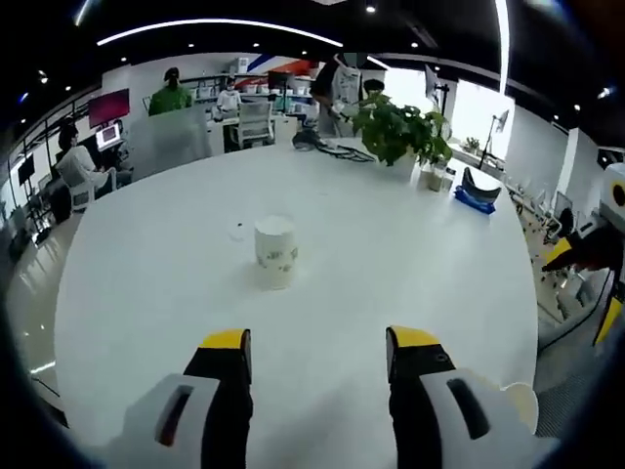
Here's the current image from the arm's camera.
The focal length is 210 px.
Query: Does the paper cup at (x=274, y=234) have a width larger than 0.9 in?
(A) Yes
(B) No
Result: (A) Yes
